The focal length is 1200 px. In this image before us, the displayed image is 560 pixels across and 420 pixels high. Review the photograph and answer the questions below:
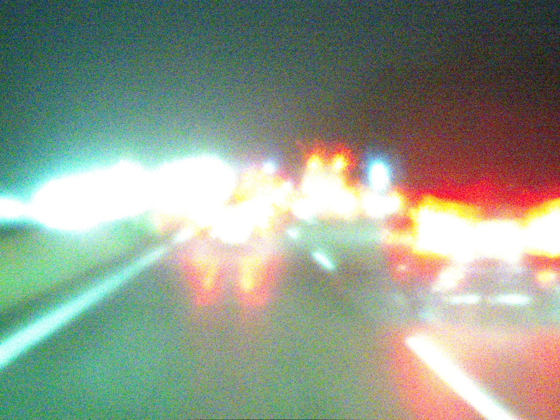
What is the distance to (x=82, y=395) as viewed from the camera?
9219mm

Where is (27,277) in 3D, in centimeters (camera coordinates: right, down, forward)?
(-366, 97, 1733)

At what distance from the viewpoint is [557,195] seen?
1312 centimetres

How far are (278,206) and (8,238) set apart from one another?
12777 millimetres

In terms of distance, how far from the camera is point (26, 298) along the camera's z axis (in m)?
16.3

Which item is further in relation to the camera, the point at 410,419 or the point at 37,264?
the point at 37,264

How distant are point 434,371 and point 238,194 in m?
18.2

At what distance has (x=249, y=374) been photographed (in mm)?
10231

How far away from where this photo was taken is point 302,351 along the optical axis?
11.7 metres

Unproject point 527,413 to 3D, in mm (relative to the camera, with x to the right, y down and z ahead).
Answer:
(1702, 1387, 8267)

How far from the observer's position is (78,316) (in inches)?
579

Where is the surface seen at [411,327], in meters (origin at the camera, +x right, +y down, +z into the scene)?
(1.49, 1.32, 13.59)

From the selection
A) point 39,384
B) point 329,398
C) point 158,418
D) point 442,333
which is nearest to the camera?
point 158,418

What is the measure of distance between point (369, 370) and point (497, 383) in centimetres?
150

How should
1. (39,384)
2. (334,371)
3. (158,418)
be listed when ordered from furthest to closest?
(334,371)
(39,384)
(158,418)

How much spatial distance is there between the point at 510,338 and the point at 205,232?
651 inches

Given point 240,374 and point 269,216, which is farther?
point 269,216

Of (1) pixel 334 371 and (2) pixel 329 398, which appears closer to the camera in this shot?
(2) pixel 329 398

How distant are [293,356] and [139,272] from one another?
11681 millimetres

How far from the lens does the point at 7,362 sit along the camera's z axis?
426 inches

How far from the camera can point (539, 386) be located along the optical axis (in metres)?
9.45

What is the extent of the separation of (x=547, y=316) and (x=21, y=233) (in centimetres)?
866

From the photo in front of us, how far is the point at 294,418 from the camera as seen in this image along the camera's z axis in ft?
27.1
